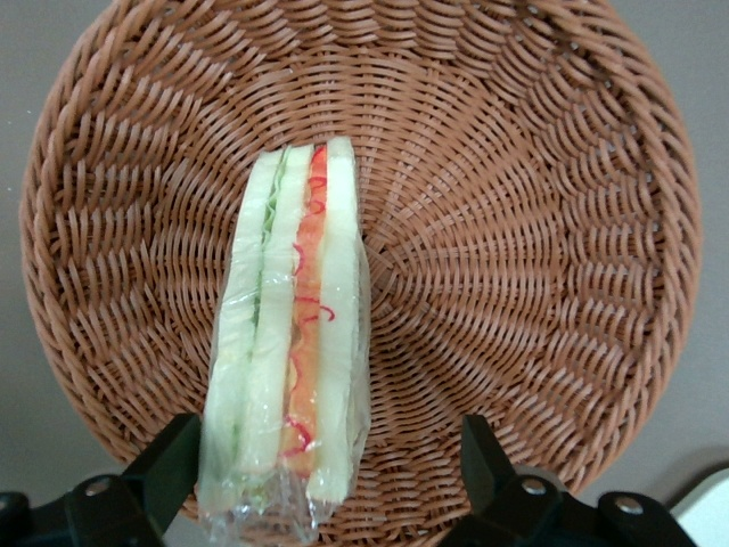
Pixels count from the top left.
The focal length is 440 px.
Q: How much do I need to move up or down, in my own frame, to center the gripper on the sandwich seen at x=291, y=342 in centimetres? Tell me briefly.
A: 3.3 centimetres up in the tool frame.
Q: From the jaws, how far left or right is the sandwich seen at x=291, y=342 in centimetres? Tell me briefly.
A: Approximately 1.4 centimetres to the left.
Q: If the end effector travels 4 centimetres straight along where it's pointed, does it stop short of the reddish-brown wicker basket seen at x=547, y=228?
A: yes
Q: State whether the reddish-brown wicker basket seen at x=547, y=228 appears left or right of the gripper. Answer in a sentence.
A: It's right for the reddish-brown wicker basket seen at x=547, y=228.
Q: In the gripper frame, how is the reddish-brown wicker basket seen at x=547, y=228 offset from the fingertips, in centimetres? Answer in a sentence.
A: The fingertips will meet the reddish-brown wicker basket seen at x=547, y=228 after a gripper-frame move of 10.4 centimetres to the right, 6.7 centimetres up and 7.2 centimetres forward.
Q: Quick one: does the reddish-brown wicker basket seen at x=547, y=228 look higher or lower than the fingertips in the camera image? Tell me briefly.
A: In the camera image, the reddish-brown wicker basket seen at x=547, y=228 appears higher than the fingertips.
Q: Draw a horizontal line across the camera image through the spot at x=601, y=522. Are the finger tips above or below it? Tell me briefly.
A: In the camera image, the finger tips are above the spot at x=601, y=522.
